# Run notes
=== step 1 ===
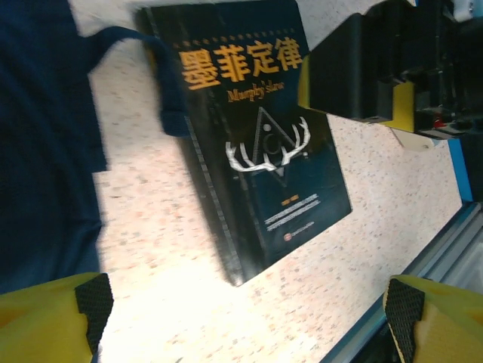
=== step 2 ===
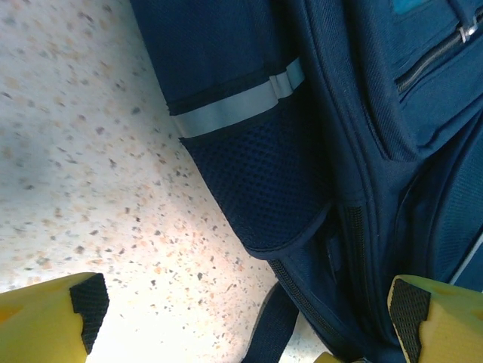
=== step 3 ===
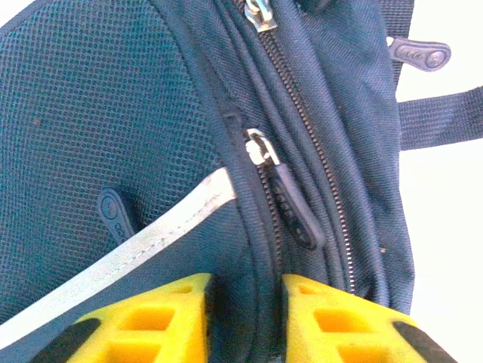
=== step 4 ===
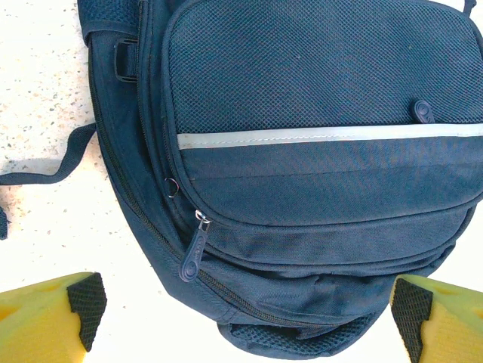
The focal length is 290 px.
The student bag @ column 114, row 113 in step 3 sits 10.9 cm from the camera.
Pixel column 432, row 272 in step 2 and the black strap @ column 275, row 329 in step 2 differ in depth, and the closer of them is pixel column 432, row 272 in step 2.
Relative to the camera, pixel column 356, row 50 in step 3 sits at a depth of 11.7 cm.
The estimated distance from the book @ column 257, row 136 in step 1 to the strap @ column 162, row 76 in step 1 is 8.4 cm.
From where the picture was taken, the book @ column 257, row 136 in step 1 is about 23.6 cm away.
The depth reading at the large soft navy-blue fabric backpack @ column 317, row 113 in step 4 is 19.1 cm.
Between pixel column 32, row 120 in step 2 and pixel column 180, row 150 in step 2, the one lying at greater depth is pixel column 180, row 150 in step 2.
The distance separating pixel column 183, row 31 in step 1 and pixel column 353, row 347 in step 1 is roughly 33.9 cm.
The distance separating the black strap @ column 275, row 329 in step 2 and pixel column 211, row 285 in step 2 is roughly 6.6 cm.
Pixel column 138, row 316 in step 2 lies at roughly 14.9 cm from the camera.
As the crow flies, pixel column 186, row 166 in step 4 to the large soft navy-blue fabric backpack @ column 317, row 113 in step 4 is 9.1 cm.
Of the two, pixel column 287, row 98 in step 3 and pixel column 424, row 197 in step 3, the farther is pixel column 424, row 197 in step 3.
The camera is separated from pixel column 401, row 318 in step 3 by 6.3 cm.
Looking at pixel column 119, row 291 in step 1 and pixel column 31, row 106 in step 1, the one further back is pixel column 119, row 291 in step 1.
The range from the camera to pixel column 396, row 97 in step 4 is 20.4 cm.
